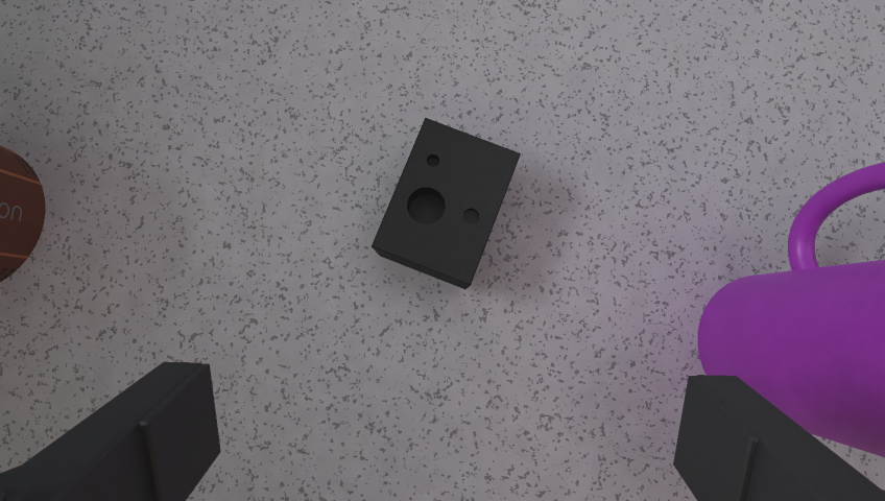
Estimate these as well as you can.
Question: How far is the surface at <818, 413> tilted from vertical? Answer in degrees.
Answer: 0 deg

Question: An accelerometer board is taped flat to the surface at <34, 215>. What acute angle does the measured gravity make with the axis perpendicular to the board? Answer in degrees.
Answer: 89 deg

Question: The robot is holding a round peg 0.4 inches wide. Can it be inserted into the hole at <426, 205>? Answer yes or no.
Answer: Yes

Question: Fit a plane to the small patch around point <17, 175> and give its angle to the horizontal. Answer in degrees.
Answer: 89 deg

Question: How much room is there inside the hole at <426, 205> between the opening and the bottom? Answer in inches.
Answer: 0.5 inches

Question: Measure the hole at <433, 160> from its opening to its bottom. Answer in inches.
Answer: 0.2 inches

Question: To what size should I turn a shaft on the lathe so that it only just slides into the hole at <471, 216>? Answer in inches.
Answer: 0.3 inches

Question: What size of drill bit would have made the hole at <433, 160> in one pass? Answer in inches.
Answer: 0.2 inches

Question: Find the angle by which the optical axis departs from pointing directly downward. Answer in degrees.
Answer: 8 deg

